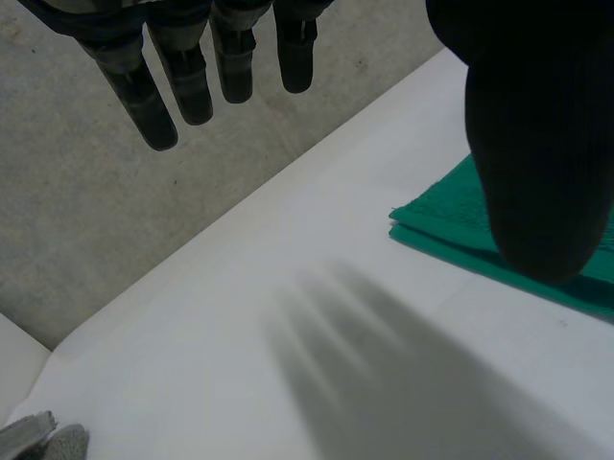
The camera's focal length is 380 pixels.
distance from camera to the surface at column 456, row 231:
25.8 centimeters
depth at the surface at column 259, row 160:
71.7 centimeters
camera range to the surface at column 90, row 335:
59.0 centimeters
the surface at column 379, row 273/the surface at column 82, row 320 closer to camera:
The surface at column 379, row 273
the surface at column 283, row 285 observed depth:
35.6 centimeters
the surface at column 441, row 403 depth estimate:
17.7 centimeters
